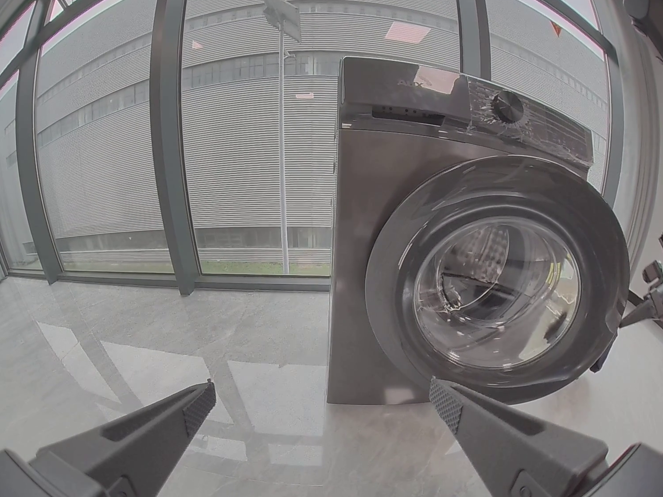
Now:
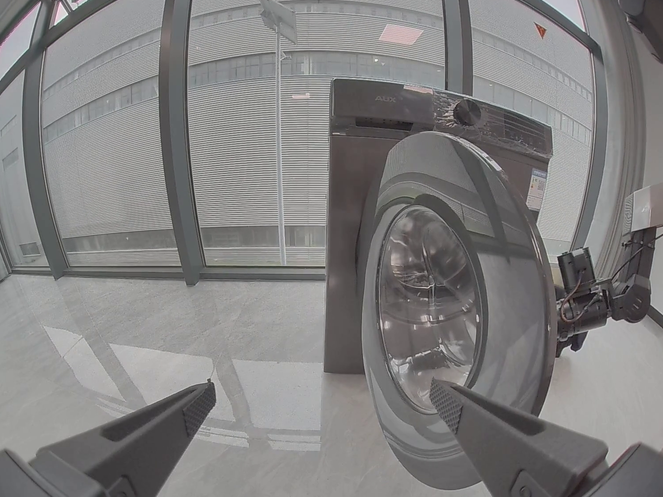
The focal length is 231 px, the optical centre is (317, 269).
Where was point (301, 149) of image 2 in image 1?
[305, 151]
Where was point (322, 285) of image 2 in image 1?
[326, 295]
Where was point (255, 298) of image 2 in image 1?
[254, 311]
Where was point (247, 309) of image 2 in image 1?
[244, 323]
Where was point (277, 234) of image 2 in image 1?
[280, 235]
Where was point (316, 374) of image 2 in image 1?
[319, 403]
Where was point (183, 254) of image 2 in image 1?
[176, 261]
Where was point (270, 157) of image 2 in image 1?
[272, 158]
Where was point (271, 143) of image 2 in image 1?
[274, 144]
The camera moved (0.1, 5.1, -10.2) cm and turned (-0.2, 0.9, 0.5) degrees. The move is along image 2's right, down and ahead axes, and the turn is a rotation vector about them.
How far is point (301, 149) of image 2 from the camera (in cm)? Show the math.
Same point in image 1: (305, 151)
Lens distortion: too large to triangulate
Depth: about 111.1 cm
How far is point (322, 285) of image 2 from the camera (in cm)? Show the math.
Same point in image 1: (326, 295)
Lens distortion: small
With the camera's turn undone = (326, 295) rotated by (0.2, -0.9, -0.5) degrees = (323, 294)
Disparity in y = 294 - 285 = 9 px, too small to triangulate
Depth: about 133.0 cm
